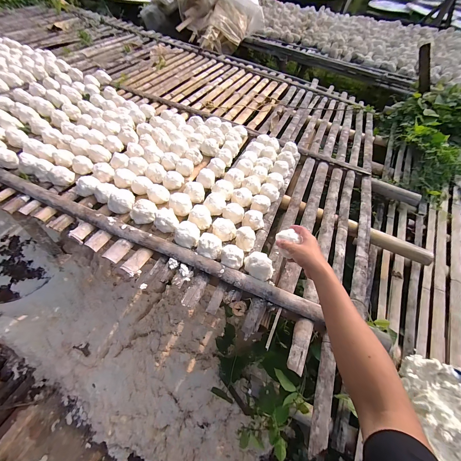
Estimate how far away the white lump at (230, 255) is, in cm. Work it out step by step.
Opposite edges: (232, 244), (232, 268)
Actual size ≈ 7.2 cm
Size in the image = 268 - 244 = 24 px
Focal length ≈ 230 px
Distance = focal length · actual size / size in the image = 230 · 7.2 / 24 = 69.0 cm
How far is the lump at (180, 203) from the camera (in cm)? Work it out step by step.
Opposite edges: (180, 192), (180, 217)
Actual size ≈ 8.4 cm
Size in the image = 217 - 192 = 25 px
Distance = focal length · actual size / size in the image = 230 · 8.4 / 25 = 77.3 cm
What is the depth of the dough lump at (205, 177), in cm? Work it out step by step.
Opposite edges: (199, 172), (214, 184)
Actual size ≈ 7.5 cm
Size in the image = √((214 - 199)² + (184 - 172)²) = 19 px
Distance = focal length · actual size / size in the image = 230 · 7.5 / 19 = 90.8 cm
